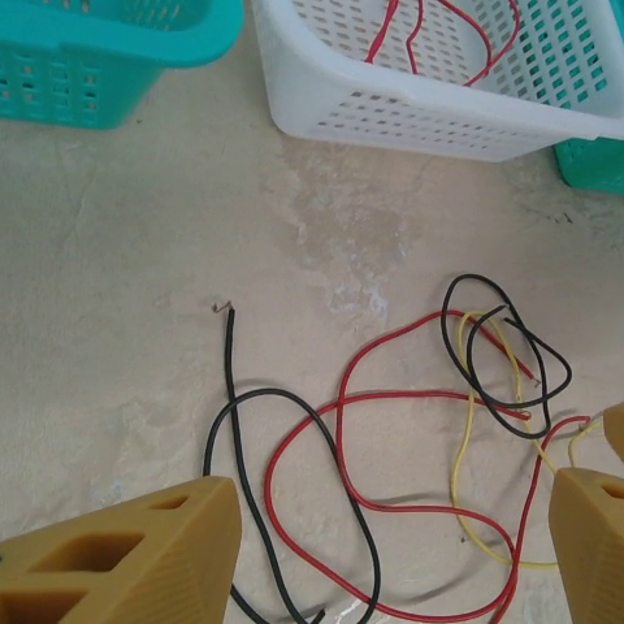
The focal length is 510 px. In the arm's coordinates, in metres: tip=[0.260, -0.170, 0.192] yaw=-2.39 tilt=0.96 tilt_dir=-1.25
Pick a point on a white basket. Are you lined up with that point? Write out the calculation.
White basket: at (563, 85)
Going straight down, the gripper lands at: (197, 504)
Offset right in the image ≈ 0.204 m
Offset up in the image ≈ 0.291 m
Image right, in the arm's axes = (cos(yaw), sin(yaw)) = (cos(-2.39), sin(-2.39)) = (-0.731, -0.683)
Image up, in the arm's axes = (-sin(yaw), cos(yaw)) = (0.683, -0.731)
Move = offset right × image right + offset up × image up = 0.204 × (-0.731, -0.683) + 0.291 × (0.683, -0.731) = (0.050, -0.352) m
Goal = tip + move = (0.260, -0.170) + (0.050, -0.352) = (0.310, -0.522) m
Length of the move = √(0.050² + (-0.352)²) = 0.356 m
Lined up (within 0.02 m)? 0.356 ≥ 0.02, so no
